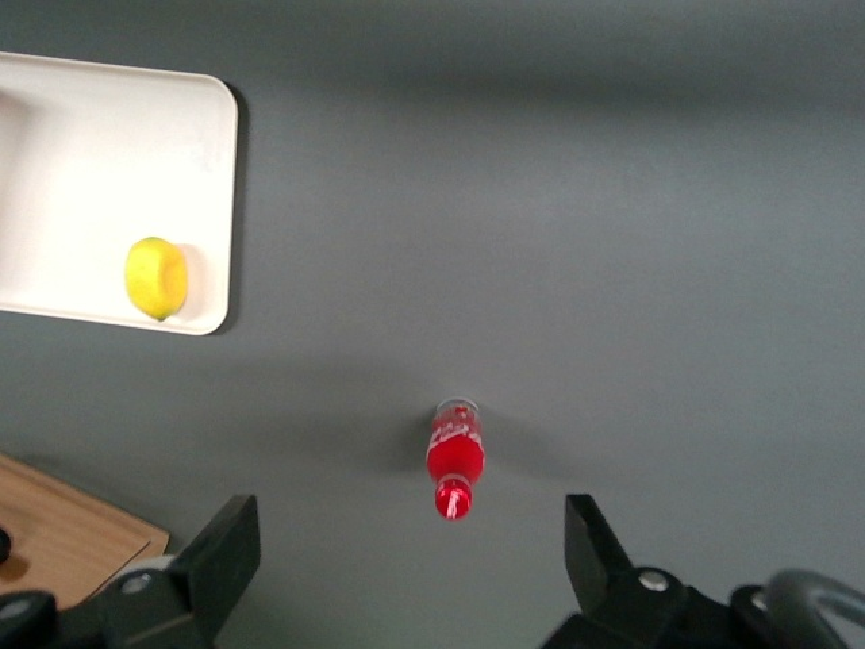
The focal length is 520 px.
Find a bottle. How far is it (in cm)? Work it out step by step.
Location: (456, 459)
Edge pixels: (426, 459), (484, 459)
Apparent size = 484 - 426 = 58 px
Actual size ≈ 5.0 cm
Distance = focal length · actual size / apparent size = 520 · 5.0 / 58 = 44.8 cm
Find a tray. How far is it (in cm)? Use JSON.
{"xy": [80, 149], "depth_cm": 54.8}
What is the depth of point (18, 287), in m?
0.575
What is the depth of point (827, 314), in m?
0.533
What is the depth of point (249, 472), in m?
0.594
